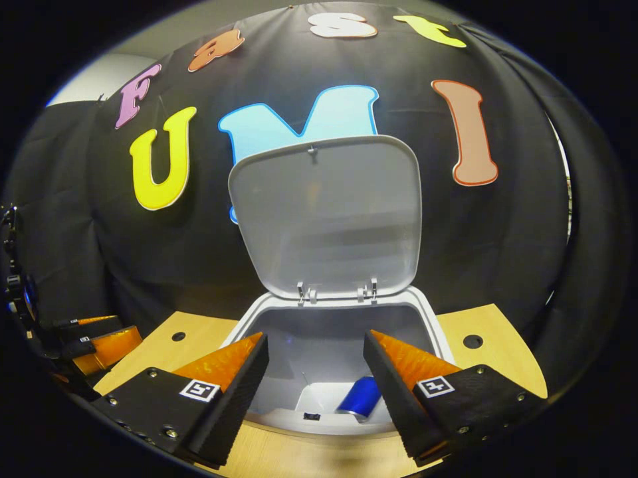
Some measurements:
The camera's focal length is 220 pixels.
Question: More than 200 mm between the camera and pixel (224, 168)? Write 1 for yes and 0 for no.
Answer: 1

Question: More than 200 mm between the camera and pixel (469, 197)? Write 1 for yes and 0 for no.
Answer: 1

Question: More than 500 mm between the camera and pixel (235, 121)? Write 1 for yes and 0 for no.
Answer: 0

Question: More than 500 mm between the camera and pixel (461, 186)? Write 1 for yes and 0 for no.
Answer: 0

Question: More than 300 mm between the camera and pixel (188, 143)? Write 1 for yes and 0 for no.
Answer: 1

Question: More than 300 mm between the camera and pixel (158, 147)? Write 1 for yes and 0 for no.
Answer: 1

